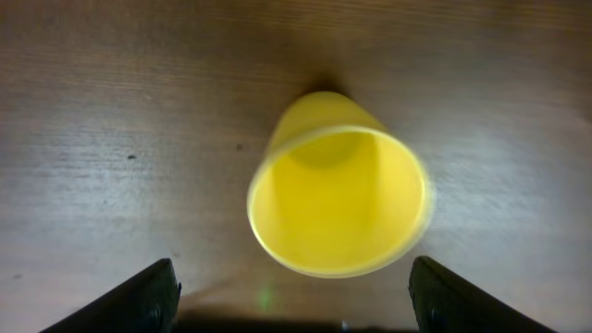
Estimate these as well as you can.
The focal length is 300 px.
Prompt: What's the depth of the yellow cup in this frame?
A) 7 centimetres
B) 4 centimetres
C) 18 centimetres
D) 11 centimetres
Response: C

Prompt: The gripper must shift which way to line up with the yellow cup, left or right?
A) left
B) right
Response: B

